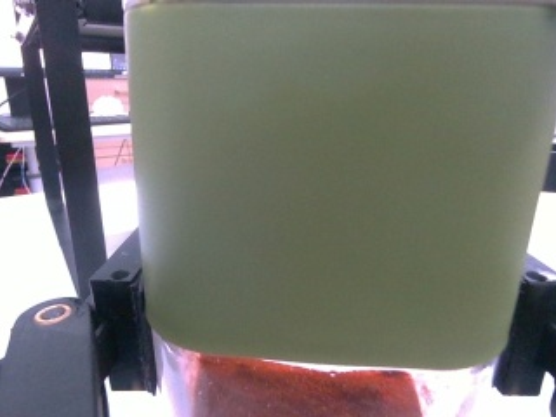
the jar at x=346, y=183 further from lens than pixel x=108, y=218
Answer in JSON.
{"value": false}
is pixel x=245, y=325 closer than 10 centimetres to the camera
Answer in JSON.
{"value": true}
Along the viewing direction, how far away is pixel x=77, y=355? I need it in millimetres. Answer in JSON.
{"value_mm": 54}
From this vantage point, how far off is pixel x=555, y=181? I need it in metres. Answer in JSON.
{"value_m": 0.218}
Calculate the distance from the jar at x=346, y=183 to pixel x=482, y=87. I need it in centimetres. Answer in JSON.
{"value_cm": 1.6}
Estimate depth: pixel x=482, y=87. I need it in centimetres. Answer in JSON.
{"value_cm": 3.8}
